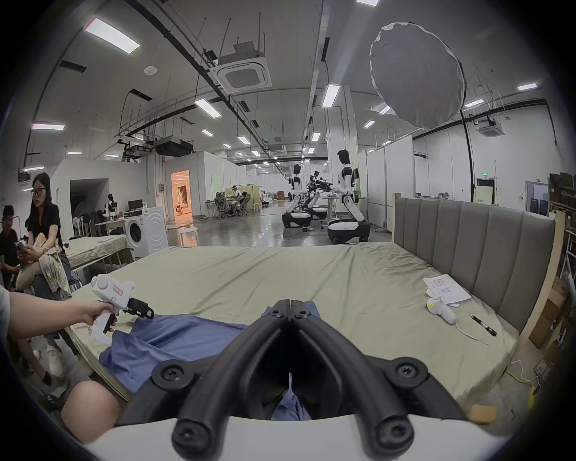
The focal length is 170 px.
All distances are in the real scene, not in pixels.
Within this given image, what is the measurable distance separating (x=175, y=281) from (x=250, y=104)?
8.42 meters

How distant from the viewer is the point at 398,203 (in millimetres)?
1048

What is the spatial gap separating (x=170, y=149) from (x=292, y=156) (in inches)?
238.13

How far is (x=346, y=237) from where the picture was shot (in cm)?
263.3

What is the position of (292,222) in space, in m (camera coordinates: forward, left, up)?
(4.213, -0.125, 0.207)

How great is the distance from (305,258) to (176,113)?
19.041ft

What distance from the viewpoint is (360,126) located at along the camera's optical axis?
783.6 centimetres

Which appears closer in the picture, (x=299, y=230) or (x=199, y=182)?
(x=299, y=230)

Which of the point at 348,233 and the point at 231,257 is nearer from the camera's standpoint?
the point at 231,257

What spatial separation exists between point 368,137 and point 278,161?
544.2 cm

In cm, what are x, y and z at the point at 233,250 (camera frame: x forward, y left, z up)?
(118.2, 39.1, -14.5)

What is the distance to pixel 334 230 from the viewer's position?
2.69 m

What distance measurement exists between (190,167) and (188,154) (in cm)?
66.2

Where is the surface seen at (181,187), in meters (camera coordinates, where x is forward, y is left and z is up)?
(7.253, 5.289, 2.158)

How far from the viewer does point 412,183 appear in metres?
2.18

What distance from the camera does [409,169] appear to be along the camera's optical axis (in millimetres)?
2193

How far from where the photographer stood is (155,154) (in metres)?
5.97

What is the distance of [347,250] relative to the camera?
1079mm

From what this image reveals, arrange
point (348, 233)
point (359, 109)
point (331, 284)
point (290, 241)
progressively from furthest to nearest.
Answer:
1. point (359, 109)
2. point (290, 241)
3. point (348, 233)
4. point (331, 284)

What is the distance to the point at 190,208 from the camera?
7.46m

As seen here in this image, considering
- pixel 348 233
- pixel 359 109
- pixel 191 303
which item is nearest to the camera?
pixel 191 303

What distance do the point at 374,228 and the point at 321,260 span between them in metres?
3.28

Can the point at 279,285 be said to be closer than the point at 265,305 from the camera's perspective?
No
